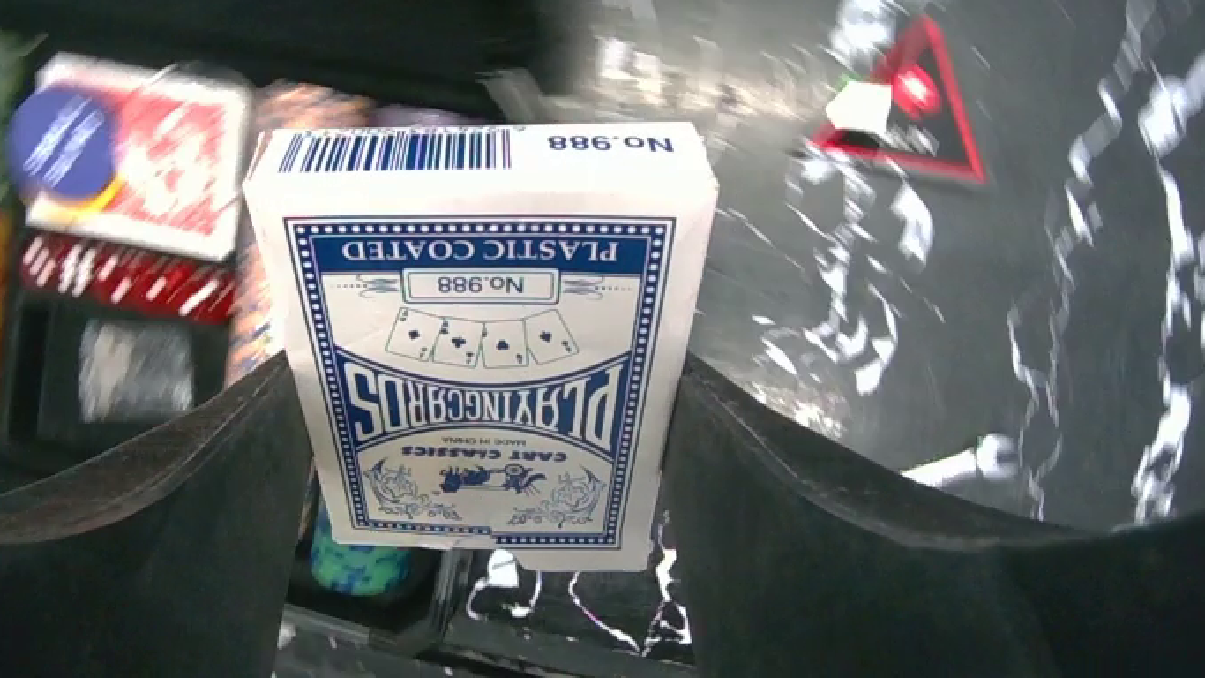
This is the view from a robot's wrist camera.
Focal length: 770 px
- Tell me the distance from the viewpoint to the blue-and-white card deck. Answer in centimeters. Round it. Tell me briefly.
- The blue-and-white card deck sits 11 cm from the camera.
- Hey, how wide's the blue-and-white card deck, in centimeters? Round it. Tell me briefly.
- The true width of the blue-and-white card deck is 6 cm.
